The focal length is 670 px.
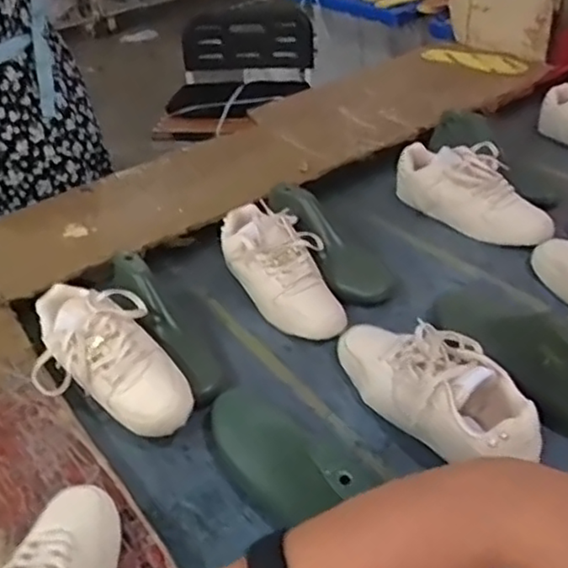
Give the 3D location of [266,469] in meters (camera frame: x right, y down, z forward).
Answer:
(-0.018, 0.192, 0.691)

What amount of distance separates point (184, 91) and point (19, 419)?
5.182 feet

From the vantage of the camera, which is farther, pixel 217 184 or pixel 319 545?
pixel 217 184

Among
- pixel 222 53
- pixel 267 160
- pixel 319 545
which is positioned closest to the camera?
pixel 319 545

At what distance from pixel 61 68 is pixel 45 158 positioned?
0.710 feet

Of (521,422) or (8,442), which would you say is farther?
(8,442)

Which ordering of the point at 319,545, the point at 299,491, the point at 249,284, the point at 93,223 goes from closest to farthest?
the point at 319,545 < the point at 299,491 < the point at 249,284 < the point at 93,223

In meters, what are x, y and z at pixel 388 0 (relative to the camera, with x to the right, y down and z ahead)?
(0.354, -0.964, 2.271)

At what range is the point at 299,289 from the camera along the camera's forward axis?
92.8 centimetres

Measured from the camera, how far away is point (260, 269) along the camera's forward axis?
95.6 cm

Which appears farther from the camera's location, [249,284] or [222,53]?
[222,53]

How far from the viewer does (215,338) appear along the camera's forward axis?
3.141 feet

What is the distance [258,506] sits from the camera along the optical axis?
697 mm

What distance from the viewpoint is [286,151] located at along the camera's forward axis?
1297mm

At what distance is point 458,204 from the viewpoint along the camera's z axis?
1.112m

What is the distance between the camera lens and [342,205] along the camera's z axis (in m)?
1.248

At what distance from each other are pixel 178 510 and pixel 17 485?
0.173 meters

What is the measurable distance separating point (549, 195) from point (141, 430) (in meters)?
0.777

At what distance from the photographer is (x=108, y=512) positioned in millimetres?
640

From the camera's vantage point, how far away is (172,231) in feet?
3.744

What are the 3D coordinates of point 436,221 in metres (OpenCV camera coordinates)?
(0.261, -0.107, 1.151)

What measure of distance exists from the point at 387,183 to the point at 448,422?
0.661 m

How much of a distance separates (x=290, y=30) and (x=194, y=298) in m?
1.363
